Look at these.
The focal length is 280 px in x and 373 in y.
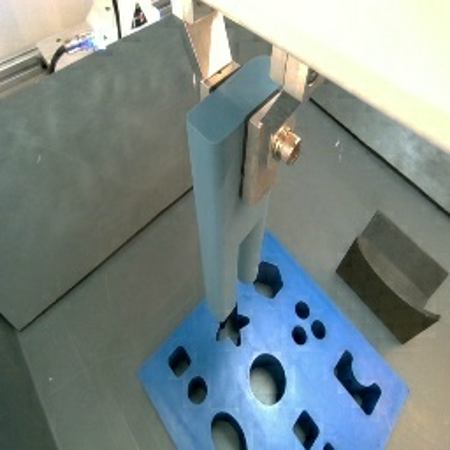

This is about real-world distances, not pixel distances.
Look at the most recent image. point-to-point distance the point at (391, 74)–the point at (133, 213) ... 42 centimetres
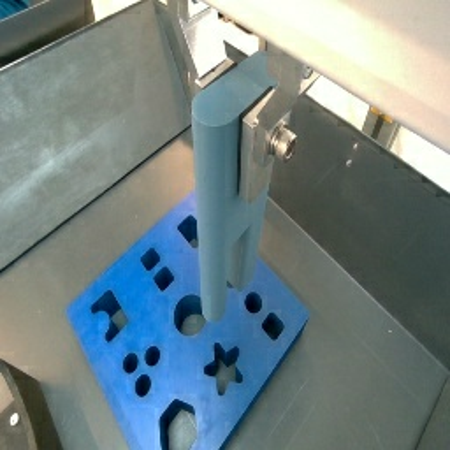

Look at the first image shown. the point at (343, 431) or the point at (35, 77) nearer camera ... the point at (343, 431)
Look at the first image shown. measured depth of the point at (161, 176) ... 46 centimetres
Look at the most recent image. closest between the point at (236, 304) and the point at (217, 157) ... the point at (217, 157)
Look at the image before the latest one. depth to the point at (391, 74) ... 6 centimetres
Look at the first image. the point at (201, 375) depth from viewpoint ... 32 centimetres
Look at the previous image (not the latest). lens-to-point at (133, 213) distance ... 44 centimetres
